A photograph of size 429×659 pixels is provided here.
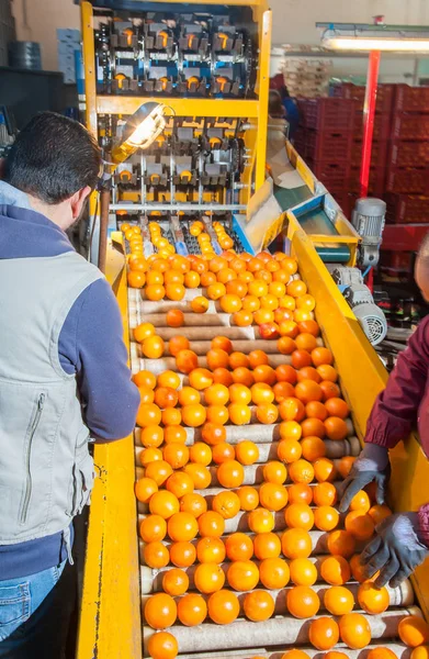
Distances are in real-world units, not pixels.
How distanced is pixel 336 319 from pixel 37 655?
1.91m

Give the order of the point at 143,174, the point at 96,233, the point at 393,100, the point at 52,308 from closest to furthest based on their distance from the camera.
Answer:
the point at 52,308
the point at 96,233
the point at 143,174
the point at 393,100

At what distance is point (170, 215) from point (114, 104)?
1319 mm

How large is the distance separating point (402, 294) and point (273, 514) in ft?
16.5

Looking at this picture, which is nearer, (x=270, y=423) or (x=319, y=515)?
(x=319, y=515)

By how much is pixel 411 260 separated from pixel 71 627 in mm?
5780

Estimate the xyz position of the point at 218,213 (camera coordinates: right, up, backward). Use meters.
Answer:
(0.05, 1.26, -6.54)

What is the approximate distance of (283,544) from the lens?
2.15 meters

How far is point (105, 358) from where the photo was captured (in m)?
1.60

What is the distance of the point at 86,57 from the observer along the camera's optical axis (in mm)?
5371

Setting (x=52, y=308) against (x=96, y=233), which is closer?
(x=52, y=308)

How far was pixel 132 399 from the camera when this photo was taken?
1.77m

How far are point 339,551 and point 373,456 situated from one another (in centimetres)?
37

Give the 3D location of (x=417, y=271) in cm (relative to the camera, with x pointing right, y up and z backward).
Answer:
(65, 18, -191)

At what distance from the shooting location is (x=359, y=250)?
5293 mm

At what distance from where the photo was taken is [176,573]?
201cm

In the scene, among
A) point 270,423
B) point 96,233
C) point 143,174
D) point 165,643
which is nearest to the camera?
point 165,643

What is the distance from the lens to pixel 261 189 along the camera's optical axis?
19.2ft

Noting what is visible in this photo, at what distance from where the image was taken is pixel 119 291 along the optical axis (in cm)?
309

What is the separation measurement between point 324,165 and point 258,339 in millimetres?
6464

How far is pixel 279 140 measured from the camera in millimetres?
7383

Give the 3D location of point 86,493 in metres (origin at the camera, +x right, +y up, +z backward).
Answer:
(-0.40, -0.52, -1.89)

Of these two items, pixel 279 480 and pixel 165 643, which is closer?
pixel 165 643
